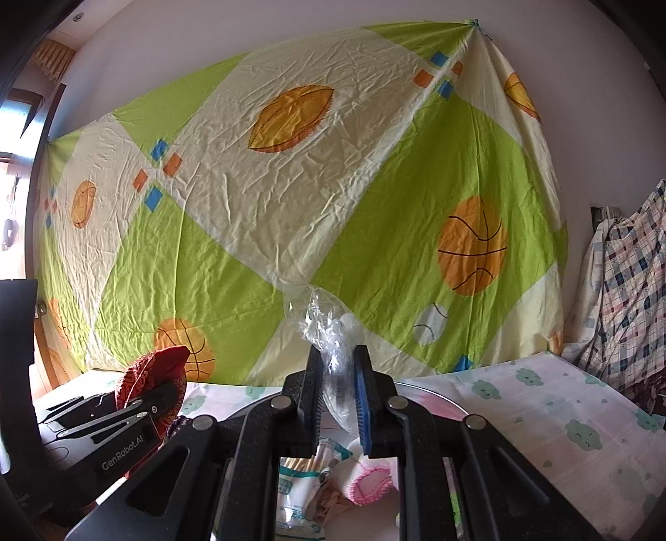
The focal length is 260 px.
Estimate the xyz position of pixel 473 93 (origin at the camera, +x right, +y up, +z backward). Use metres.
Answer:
(0.259, 0.365, -0.325)

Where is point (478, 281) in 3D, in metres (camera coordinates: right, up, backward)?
(0.239, 0.009, -0.384)

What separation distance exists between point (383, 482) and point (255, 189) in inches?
15.85

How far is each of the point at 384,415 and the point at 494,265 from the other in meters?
0.401

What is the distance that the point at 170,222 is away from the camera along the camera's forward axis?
0.372m

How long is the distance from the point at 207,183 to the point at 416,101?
1.242 feet

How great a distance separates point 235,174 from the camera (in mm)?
360

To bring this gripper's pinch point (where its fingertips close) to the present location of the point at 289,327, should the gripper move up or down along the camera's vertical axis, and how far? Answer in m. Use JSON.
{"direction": "down", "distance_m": 0.032}

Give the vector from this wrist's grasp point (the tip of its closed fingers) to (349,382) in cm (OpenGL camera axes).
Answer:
(0.5, -0.9, 1.4)

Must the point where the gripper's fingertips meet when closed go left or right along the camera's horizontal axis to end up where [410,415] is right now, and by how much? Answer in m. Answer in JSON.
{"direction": "right", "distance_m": 0.022}

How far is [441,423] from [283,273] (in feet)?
1.123

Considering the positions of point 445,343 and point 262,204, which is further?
point 445,343

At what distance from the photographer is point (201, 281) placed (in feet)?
1.265

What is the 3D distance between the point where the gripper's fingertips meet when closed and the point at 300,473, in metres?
0.131

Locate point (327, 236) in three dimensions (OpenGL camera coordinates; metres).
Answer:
(-0.013, 0.074, -0.370)

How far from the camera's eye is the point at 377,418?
0.241 ft

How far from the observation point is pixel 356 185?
0.358 metres

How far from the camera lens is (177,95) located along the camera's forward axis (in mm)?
335

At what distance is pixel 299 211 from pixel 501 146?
0.379 m

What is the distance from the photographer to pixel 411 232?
38.9 centimetres

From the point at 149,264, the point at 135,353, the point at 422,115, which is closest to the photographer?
the point at 422,115

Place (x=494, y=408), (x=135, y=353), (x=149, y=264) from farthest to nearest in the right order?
1. (x=135, y=353)
2. (x=149, y=264)
3. (x=494, y=408)

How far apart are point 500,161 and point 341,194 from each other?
295 mm

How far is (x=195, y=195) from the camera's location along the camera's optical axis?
36.5 cm

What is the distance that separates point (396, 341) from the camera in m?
0.414

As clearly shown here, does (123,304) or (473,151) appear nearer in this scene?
(473,151)
